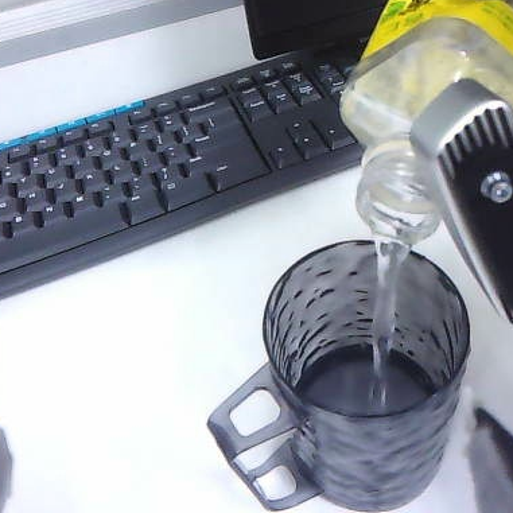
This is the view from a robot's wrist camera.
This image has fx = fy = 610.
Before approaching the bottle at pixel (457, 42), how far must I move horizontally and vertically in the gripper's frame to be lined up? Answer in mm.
right by 60; up by 26

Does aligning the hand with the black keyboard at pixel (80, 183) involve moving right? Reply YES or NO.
NO.

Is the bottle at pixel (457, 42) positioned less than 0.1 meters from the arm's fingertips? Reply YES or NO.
NO.

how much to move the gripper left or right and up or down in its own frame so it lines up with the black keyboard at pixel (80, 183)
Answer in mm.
left by 139; down by 118

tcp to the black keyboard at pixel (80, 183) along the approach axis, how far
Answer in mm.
301

